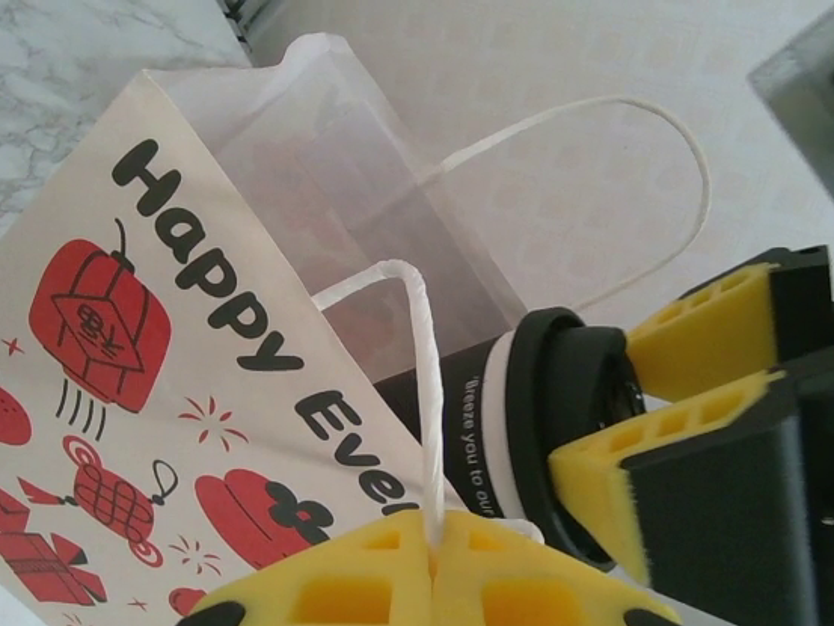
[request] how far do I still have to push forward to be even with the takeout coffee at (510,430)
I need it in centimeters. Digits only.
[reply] 7.1
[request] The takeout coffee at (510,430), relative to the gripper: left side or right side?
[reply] right
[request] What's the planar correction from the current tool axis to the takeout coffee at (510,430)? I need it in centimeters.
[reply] right: 2.1 / down: 2.9
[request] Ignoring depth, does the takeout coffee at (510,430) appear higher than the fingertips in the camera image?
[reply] yes
